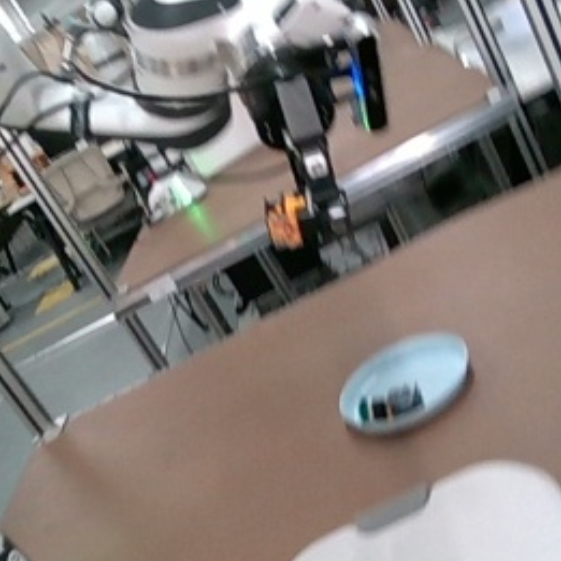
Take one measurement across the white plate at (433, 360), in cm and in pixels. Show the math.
Real size: about 18.3 cm
Opposite edges: (342, 417), (467, 354)
Apparent size = sqrt((467 - 342)^2 + (417 - 354)^2) = 140 px
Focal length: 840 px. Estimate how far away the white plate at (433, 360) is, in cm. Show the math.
Depth = focal length * real size / apparent size = 840 * 18.3 / 140 = 109.8 cm
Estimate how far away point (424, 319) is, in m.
1.260
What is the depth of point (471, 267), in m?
1.325
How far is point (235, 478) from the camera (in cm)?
113.8
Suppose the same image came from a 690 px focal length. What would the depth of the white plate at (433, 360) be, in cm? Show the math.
Depth = focal length * real size / apparent size = 690 * 18.3 / 140 = 90.2 cm
